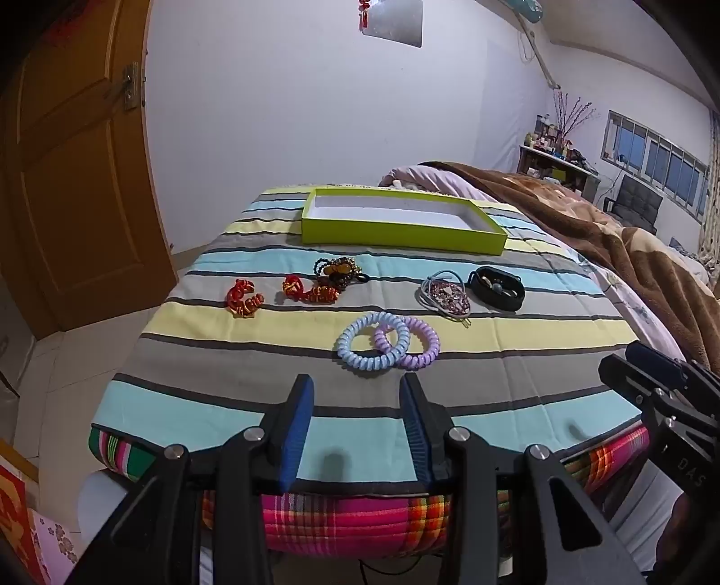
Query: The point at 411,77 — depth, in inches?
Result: 45.3 in or so.
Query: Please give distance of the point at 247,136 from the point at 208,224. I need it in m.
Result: Approximately 0.478 m.
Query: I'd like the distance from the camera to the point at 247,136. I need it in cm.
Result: 103.7 cm from the camera.
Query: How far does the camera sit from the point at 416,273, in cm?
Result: About 29.6 cm.
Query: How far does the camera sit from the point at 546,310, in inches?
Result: It's about 10.3 in away.
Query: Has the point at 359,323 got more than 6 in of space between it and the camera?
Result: Yes.
